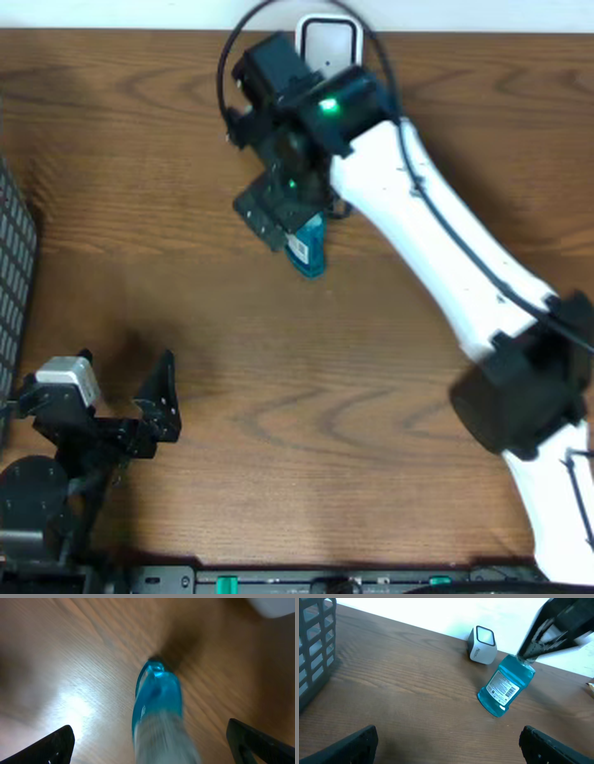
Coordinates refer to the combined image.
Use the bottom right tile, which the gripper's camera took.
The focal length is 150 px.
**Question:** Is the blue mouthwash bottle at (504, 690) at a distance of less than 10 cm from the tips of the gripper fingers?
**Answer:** no

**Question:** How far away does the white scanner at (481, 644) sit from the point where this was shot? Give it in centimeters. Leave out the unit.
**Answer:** 48.1

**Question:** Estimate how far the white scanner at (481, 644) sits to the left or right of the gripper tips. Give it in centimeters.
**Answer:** 11.1 right

